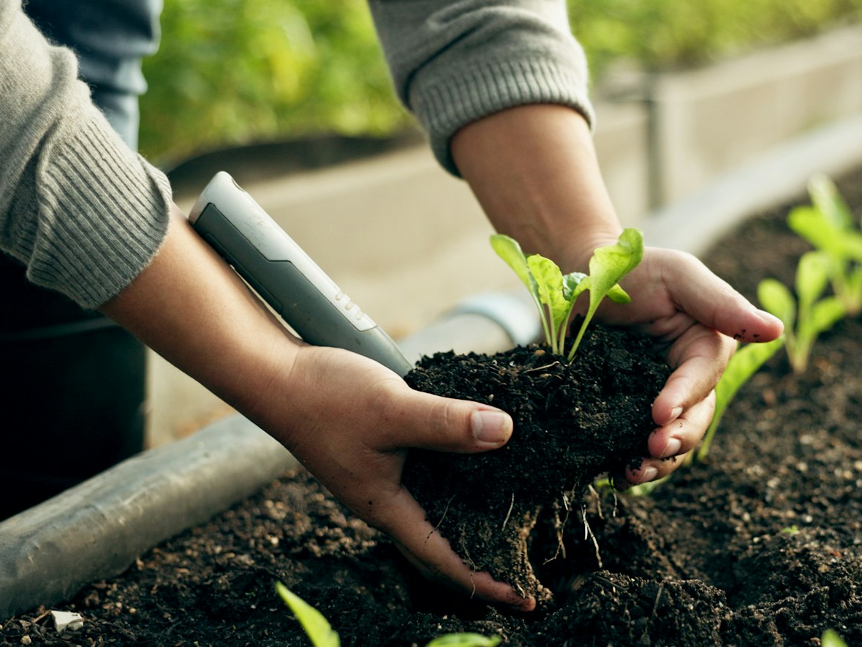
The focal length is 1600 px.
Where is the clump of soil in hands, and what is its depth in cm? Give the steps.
Pixel: (540, 443)
Edges: (441, 531), (643, 335)
Size in pixels = sqrt((643 - 441)**2 + (531 - 335)**2) = 281 px
Actual size ~ 12.0 cm
Depth = focal length * actual size / size in pixels = 1600 * 12.0 / 281 = 68.3 cm
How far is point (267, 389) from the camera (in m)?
0.654
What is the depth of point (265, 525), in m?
0.798
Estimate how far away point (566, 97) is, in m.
0.779
